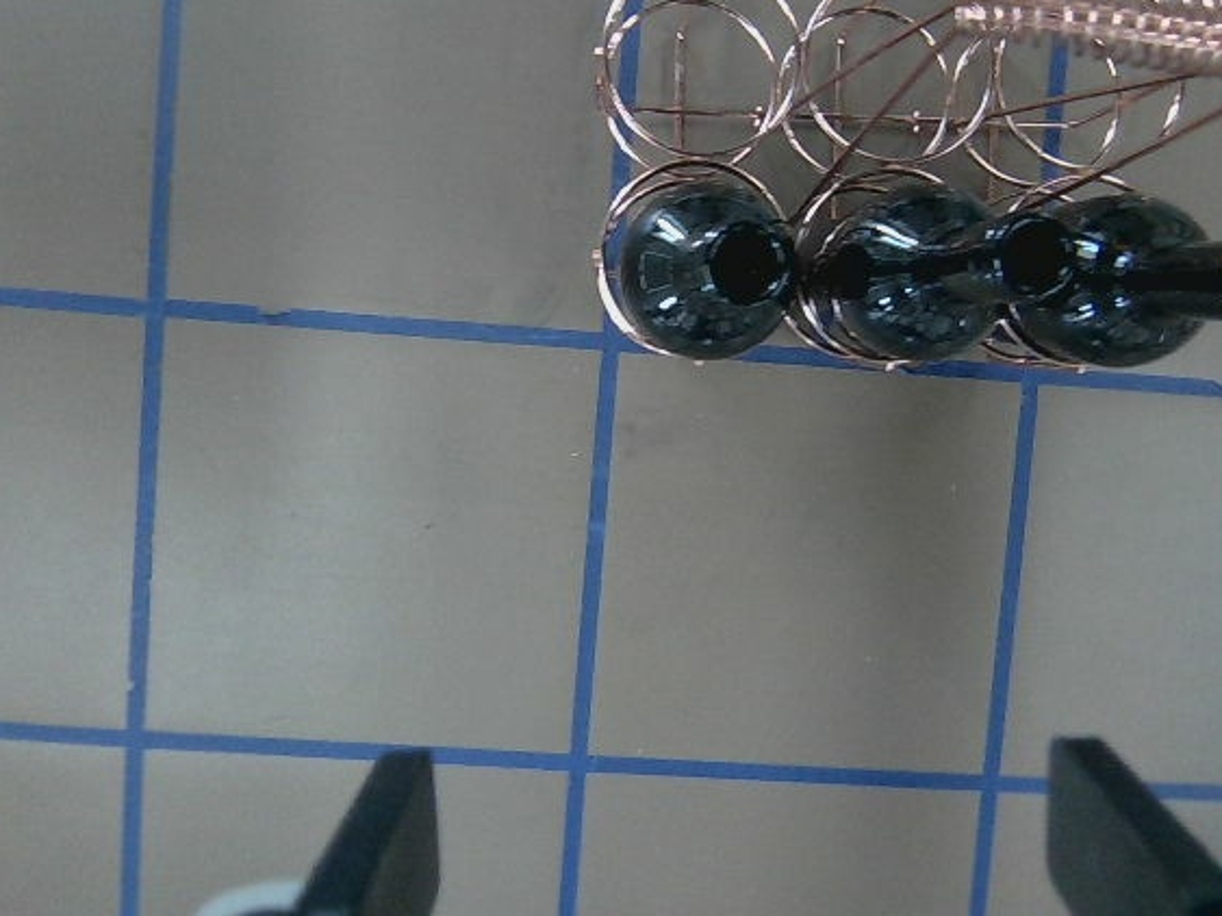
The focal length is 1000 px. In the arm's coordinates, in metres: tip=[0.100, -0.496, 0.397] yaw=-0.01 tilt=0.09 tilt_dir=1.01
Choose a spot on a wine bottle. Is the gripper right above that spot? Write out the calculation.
Wine bottle: at (1149, 281)
Spot straight below the gripper: (650, 489)
Gap right in the picture ≈ 0.177 m
Gap up in the picture ≈ 0.096 m
Picture right, in the arm's axes = (cos(yaw), sin(yaw)) = (cos(-0.01), sin(-0.01)) = (1.000, -0.010)
Picture up, in the arm's axes = (-sin(yaw), cos(yaw)) = (0.010, 1.000)
Move = gap right × picture right + gap up × picture up = 0.177 × (1.000, -0.010) + 0.096 × (0.010, 1.000) = (0.178, 0.094) m
Goal = tip + move = (0.100, -0.496) + (0.178, 0.094) = (0.278, -0.402) m
Distance to move = √(0.178² + 0.094²) = 0.201 m
Lined up (within 0.02 m)? 0.201 ≥ 0.02, so no
